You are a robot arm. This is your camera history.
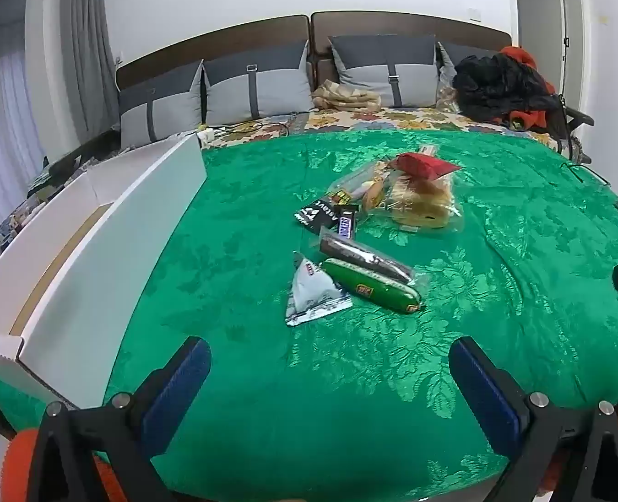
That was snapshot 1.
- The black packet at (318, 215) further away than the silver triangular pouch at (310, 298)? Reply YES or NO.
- YES
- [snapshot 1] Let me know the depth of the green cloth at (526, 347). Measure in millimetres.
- 180 mm
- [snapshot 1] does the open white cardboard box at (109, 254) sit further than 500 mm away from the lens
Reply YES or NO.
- NO
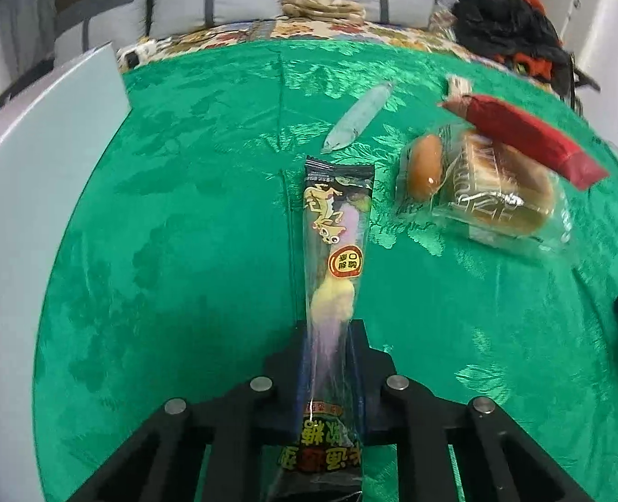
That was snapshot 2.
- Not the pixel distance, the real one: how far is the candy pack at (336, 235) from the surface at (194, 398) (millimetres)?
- 108 mm
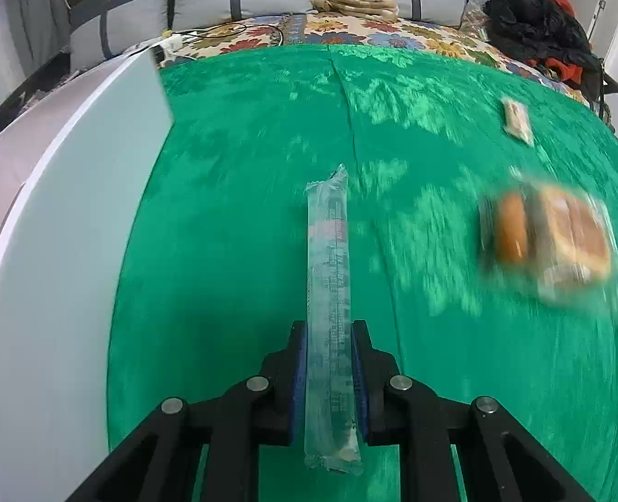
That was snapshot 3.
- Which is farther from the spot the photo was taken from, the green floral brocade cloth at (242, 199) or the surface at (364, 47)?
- the surface at (364, 47)
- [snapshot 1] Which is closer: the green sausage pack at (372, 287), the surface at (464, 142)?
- the green sausage pack at (372, 287)
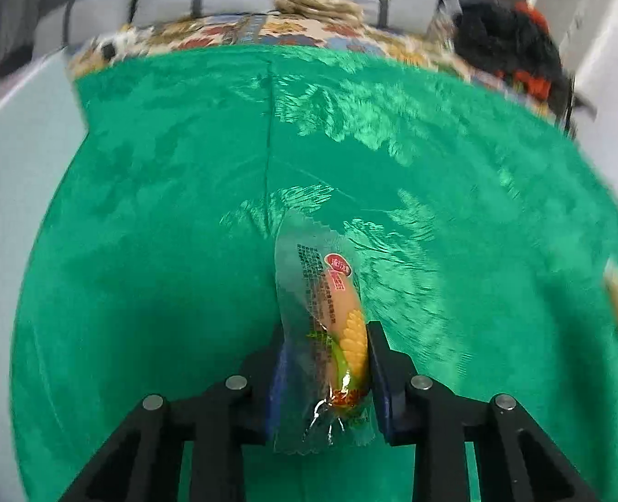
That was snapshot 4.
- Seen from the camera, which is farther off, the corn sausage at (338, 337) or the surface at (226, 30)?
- the surface at (226, 30)
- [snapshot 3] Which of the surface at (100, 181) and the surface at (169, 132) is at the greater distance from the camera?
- the surface at (169, 132)
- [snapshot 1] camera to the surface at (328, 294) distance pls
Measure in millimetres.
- 244 mm
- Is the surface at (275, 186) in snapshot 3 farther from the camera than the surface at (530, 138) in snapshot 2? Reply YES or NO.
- YES
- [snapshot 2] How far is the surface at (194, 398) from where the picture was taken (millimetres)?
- 114 mm
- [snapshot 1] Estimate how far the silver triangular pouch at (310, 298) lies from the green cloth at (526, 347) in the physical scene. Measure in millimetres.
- 199 mm
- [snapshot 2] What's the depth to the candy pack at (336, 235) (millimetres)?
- 141 mm
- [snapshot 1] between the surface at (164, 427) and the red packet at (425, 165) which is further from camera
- the red packet at (425, 165)
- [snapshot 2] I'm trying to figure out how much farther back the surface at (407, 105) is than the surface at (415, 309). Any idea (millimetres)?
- 126 mm
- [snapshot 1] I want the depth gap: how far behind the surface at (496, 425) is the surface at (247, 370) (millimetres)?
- 151 mm
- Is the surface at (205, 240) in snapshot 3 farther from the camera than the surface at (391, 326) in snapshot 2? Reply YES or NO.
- YES
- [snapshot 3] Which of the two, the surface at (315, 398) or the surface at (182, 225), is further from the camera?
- the surface at (182, 225)
